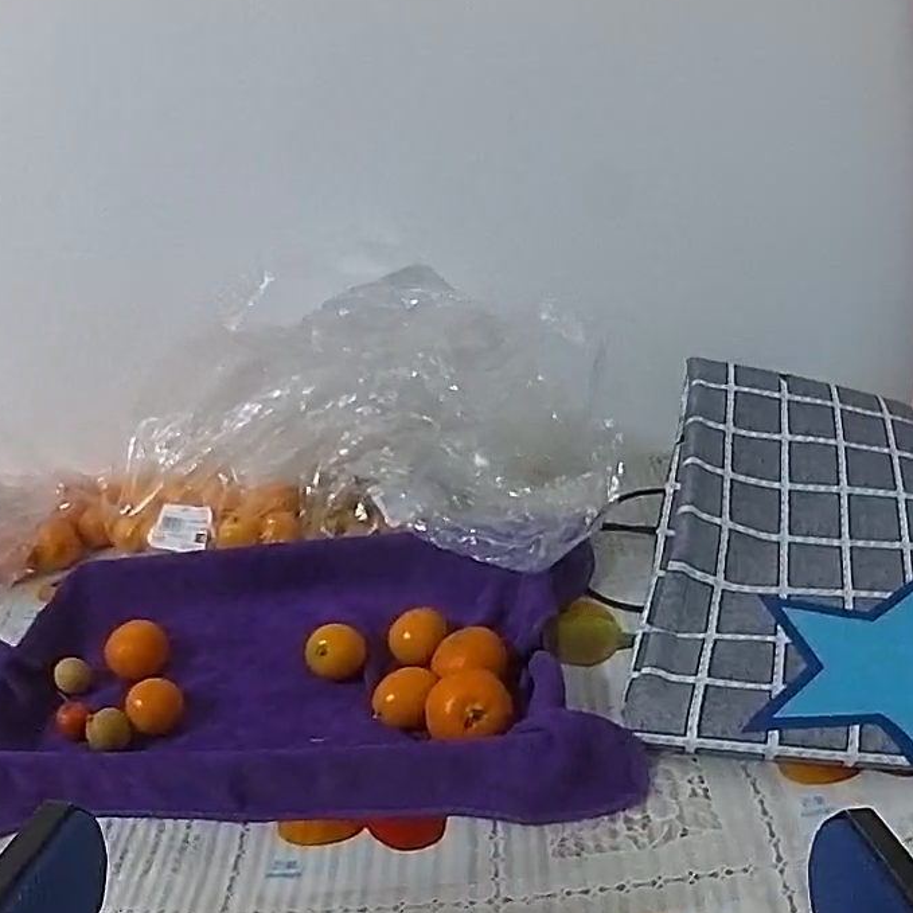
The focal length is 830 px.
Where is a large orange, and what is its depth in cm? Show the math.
Position in the image: (468, 703)
Endpoints: (425, 703), (512, 703)
Span in pixels = 512 - 425 = 87 px
True span ≈ 4.2 cm
Depth = focal length · true span / span in pixels = 830 · 4.2 / 87 = 40.1 cm
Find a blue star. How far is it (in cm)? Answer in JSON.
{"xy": [894, 667], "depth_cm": 38.8}
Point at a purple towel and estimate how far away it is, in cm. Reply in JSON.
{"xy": [334, 759], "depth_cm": 37.6}
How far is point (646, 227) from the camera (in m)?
0.598
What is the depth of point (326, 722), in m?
0.443
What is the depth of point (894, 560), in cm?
45.4
